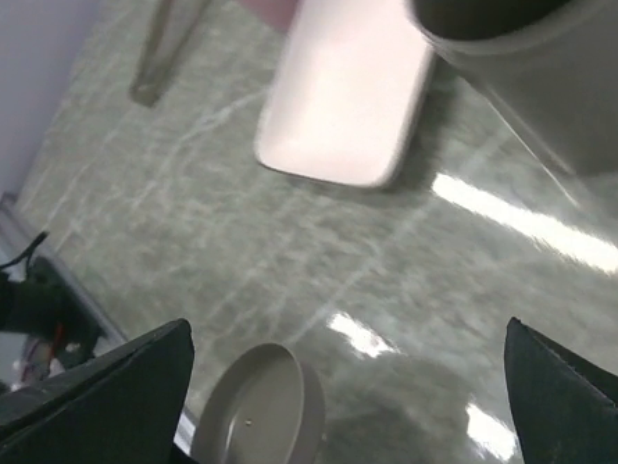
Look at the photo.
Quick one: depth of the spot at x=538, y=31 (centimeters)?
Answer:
roughly 20.4 centimeters
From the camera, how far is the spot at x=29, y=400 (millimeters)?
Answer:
roughly 93 millimeters
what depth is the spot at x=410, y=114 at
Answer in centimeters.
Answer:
roughly 39.2 centimeters
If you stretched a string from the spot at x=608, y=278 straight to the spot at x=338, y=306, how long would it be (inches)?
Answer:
roughly 7.9 inches
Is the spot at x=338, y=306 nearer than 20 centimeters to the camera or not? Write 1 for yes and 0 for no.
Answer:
0
